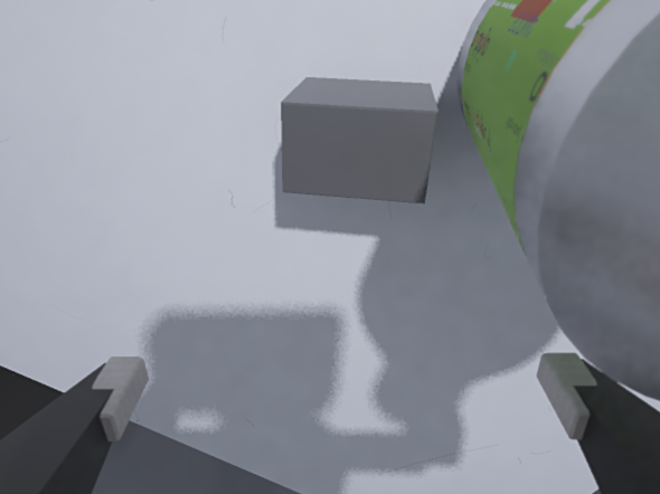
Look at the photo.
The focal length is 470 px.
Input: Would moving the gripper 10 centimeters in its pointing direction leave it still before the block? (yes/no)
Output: no
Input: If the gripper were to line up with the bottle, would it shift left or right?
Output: right
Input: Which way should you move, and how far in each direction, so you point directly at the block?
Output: 0.5 centimeters to the right, 4.2 centimeters up
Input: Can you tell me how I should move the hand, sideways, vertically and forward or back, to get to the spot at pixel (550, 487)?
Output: 10.9 centimeters to the right, 14.2 centimeters down, 7.2 centimeters forward
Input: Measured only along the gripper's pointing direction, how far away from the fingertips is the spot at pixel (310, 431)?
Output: 8.6 centimeters
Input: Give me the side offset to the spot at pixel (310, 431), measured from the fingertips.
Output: 1.2 centimeters to the left
